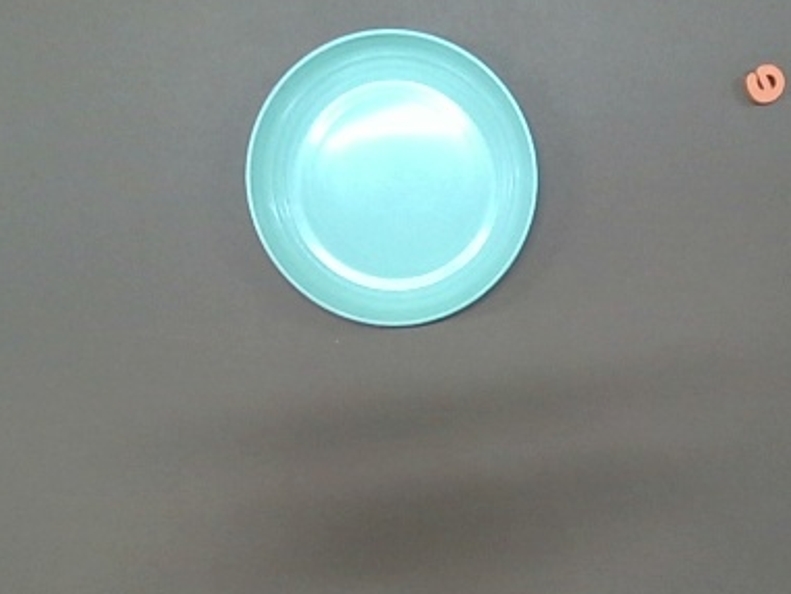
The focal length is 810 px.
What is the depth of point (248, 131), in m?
0.560
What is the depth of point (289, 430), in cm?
59.9
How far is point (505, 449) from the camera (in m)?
0.604
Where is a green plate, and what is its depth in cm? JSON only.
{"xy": [391, 160], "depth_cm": 56.0}
